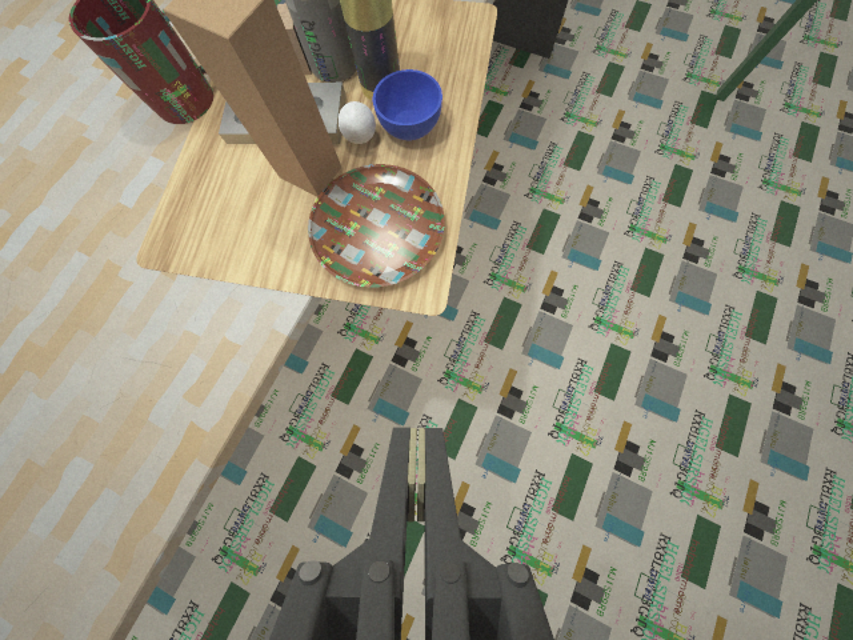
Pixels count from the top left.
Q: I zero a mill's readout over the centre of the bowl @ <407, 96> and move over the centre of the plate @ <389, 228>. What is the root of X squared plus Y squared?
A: 16.1 cm.
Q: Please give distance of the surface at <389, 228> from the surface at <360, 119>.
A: 13.9 cm.
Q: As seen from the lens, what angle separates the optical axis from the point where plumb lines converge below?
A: 15°.
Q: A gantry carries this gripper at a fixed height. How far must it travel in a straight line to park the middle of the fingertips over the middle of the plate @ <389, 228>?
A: 24.3 cm.
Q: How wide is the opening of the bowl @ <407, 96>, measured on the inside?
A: 8.0 cm.
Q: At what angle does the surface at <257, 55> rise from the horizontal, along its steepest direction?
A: 90°.
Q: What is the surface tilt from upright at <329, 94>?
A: 89°.
